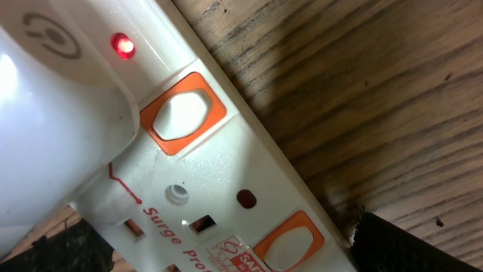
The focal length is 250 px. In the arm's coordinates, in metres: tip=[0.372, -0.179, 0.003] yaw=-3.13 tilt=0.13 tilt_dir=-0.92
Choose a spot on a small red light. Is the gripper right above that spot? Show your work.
Small red light: at (123, 45)
Spot straight below the gripper: (238, 224)
Gap right in the picture ≈ -0.029 m
Gap up in the picture ≈ 0.065 m
Picture right, in the arm's axes = (cos(yaw), sin(yaw)) = (cos(-3.13), sin(-3.13)) = (-1.000, -0.012)
Picture up, in the arm's axes = (-sin(yaw), cos(yaw)) = (0.012, -1.000)
Move = gap right × picture right + gap up × picture up = -0.029 × (-1.000, -0.012) + 0.065 × (0.012, -1.000) = (0.030, -0.065) m
Target = tip + move = (0.372, -0.179) + (0.030, -0.065) = (0.402, -0.244) m
Distance to move = √(0.030² + (-0.065)²) = 0.072 m
Lined up (within 0.02 m)? 0.072 ≥ 0.02, so no
